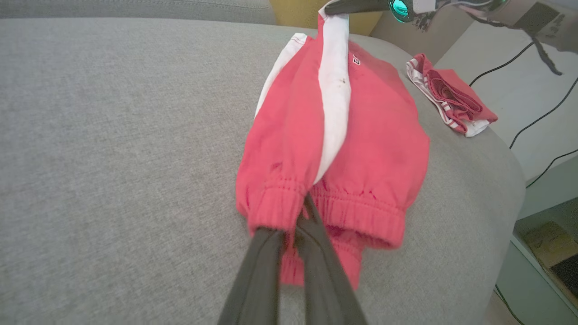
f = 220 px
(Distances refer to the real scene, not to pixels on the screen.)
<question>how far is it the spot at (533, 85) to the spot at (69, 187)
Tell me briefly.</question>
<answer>That's roughly 42.4 in.</answer>
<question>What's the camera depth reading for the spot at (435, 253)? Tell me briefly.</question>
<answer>About 8.0 in from the camera.</answer>
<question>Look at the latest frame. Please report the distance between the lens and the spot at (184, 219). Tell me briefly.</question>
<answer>It's 5.2 in away.</answer>
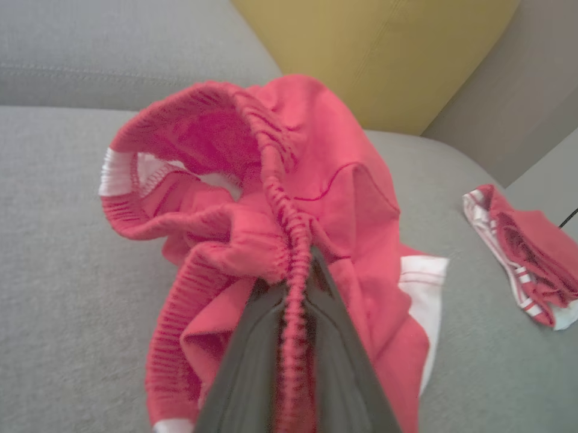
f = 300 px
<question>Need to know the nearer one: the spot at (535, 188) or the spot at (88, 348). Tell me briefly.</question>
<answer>The spot at (88, 348), by the look of it.</answer>
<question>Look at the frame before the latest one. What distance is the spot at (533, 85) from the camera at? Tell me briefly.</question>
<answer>About 25.5 in.</answer>
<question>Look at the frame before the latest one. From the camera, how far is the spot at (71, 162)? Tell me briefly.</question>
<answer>The spot at (71, 162) sits about 5.0 in away.</answer>
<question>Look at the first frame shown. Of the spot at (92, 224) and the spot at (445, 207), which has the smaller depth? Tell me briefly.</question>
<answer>the spot at (92, 224)</answer>
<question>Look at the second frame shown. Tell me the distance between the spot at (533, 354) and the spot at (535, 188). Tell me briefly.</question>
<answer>About 26.9 in.</answer>
